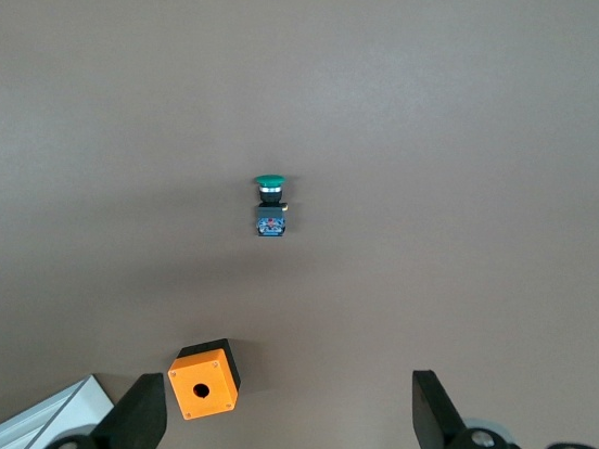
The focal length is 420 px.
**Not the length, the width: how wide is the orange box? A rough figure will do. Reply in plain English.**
Approximately 3 inches.

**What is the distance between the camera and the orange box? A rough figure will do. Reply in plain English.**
22 inches, roughly.

